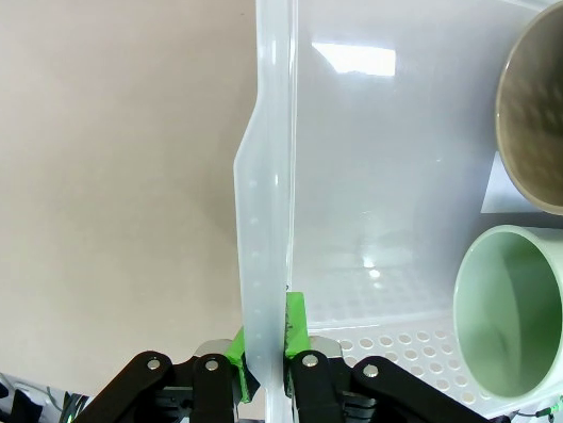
Q: Estimate depth: the brown cup at (x=553, y=115). Answer in cm. Tell me briefly.
A: Roughly 16.6 cm from the viewpoint.
Q: How far is the point at (x=295, y=157) from where the picture was taken, in cm? Answer in a sentence.
A: It's about 19.3 cm away.
Q: Could you figure out which of the basket at (x=255, y=199) and the point at (x=440, y=357) is farther away? Answer in a sentence.
A: The point at (x=440, y=357), it's more distant.
Q: camera to the point at (x=191, y=128) distance pls
Answer in cm. Tell me briefly.
A: Roughly 19.0 cm.
Q: the depth at the point at (x=311, y=209), in cm? Answer in a sentence.
A: I'd say 20.9 cm.
Q: Camera-to-point at (x=187, y=62) range, in cm? Tell me briefly.
A: Close to 17.4 cm.
